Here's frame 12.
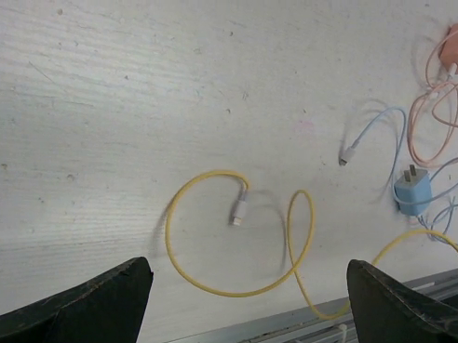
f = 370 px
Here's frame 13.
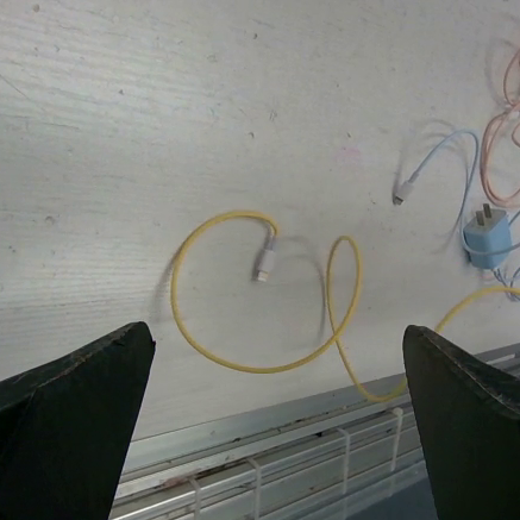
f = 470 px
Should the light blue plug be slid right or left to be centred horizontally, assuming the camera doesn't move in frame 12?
Left.

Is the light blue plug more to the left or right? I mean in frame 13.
Right.

